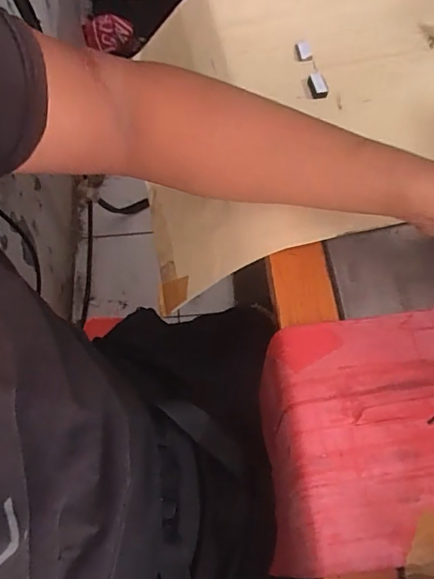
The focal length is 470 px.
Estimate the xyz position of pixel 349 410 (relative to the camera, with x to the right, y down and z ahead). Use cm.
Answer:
(9.9, 9.5, 34.1)

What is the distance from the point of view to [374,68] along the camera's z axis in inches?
19.85

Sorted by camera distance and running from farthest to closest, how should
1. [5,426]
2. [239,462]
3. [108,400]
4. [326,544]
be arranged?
[239,462] > [108,400] > [326,544] > [5,426]

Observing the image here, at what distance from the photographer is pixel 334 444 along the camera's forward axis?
327 mm

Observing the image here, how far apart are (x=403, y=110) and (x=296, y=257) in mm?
204

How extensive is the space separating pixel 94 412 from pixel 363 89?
16.11 inches

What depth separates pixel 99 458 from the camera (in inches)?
12.35

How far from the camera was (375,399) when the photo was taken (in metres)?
0.345

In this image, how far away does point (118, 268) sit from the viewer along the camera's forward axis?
142.9cm

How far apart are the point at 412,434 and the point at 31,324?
280 mm

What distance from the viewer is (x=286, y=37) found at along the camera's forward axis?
0.513m

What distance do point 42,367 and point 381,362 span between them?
25.2 cm

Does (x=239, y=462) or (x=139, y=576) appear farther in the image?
(x=239, y=462)

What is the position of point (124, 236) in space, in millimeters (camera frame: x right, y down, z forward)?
(-286, -142, 1482)

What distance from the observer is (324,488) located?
0.310 m

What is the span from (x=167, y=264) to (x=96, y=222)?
105.4cm

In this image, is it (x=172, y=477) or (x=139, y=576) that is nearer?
(x=139, y=576)

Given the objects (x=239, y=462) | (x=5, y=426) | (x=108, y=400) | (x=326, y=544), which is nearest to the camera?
(x=5, y=426)

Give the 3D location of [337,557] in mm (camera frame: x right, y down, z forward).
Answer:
(79, 180, 286)

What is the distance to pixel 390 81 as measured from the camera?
1.654 feet

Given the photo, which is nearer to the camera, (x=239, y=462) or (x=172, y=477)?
(x=172, y=477)

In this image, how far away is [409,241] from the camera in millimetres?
433

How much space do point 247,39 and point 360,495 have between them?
450 mm
